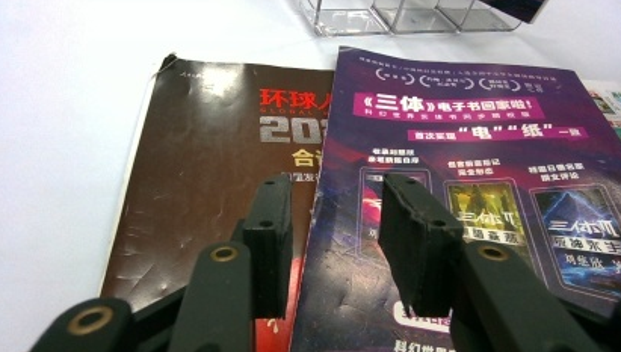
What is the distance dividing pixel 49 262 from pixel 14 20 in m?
0.221

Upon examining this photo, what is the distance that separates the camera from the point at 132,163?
0.180 m

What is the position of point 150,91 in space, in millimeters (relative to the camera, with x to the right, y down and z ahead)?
(-106, -56, 217)

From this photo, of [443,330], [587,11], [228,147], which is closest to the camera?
[443,330]

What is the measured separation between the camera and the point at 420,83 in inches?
9.91

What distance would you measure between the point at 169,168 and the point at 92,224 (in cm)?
4.5

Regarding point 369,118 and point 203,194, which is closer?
point 203,194

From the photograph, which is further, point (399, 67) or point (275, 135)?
point (399, 67)

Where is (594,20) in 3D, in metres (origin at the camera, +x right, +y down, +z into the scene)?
(0.371, -0.204, 0.427)

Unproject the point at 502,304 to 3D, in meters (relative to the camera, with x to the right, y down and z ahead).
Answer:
(0.031, 0.021, 0.053)

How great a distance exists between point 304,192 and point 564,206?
0.484ft

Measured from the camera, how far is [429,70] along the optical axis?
0.864ft

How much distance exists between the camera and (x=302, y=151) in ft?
0.658

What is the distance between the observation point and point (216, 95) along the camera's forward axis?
0.722 feet

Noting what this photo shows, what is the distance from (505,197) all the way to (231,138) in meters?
0.165

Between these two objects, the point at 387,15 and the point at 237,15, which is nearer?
the point at 237,15

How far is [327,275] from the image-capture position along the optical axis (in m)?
0.154

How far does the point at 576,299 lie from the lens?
0.505 ft

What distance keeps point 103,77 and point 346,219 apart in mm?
196

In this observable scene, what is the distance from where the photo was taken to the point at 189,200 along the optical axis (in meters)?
0.168

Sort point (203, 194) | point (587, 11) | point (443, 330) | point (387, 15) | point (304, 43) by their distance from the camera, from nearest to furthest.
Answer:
point (443, 330), point (203, 194), point (304, 43), point (387, 15), point (587, 11)

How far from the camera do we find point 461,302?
0.230 ft

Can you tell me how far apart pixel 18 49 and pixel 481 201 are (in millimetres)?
328
